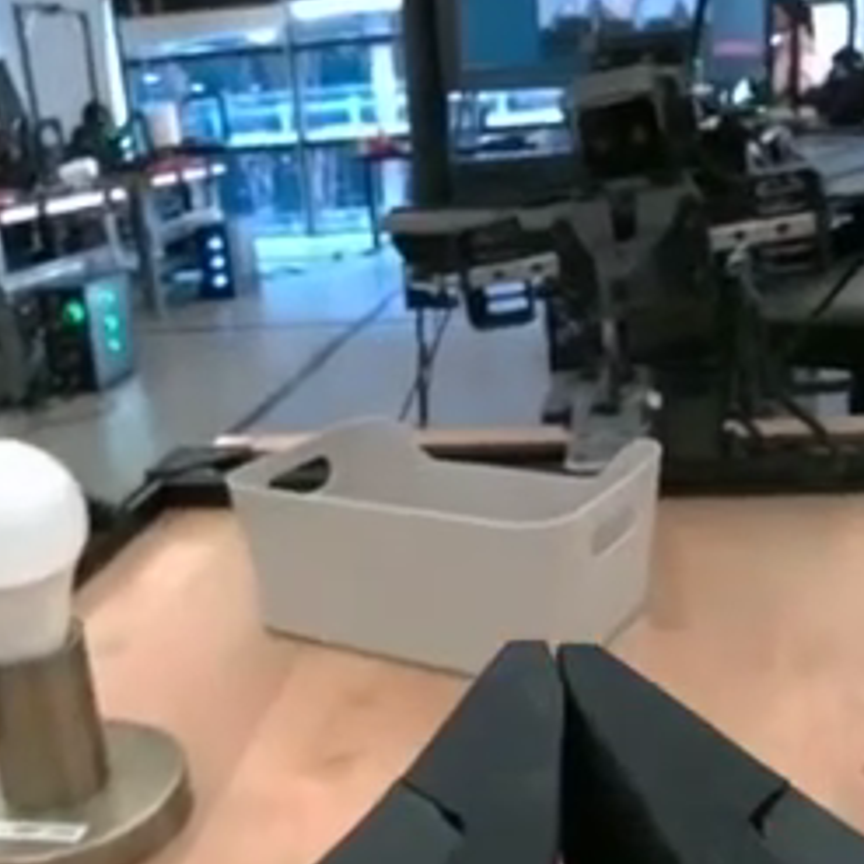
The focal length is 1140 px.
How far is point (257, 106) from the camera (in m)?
5.007
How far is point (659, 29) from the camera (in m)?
1.277
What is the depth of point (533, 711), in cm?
8.8
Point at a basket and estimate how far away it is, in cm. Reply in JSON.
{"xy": [428, 557], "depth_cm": 51.2}
